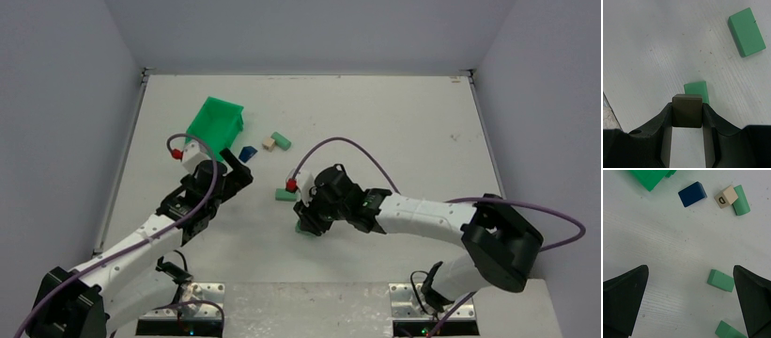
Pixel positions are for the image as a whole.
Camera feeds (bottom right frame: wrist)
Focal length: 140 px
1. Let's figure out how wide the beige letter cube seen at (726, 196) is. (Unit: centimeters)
roughly 4.0 cm
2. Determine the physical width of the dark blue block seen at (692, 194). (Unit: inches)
roughly 1.1 in
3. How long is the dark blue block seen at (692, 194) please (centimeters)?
roughly 4.5 cm
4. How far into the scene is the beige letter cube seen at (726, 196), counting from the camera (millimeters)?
roughly 274 mm
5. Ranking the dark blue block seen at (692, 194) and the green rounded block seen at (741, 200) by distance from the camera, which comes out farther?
the green rounded block
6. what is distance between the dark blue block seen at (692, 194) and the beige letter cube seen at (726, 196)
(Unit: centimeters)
roughly 6.9 cm
